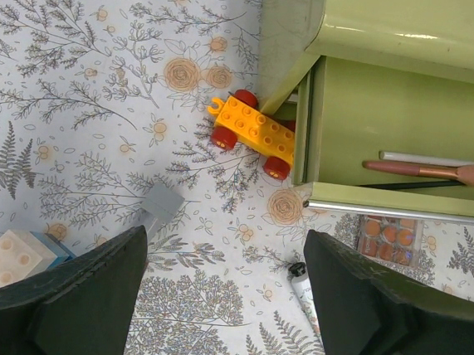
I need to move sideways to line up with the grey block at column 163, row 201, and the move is 6.0 centimetres left.
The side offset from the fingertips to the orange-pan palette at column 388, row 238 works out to 17.9 centimetres right.
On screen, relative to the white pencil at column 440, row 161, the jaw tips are lower.
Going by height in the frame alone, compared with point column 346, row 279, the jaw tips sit higher.
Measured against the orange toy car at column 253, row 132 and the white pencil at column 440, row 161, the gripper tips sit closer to the orange toy car.
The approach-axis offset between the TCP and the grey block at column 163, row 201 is 12.8 centimetres.
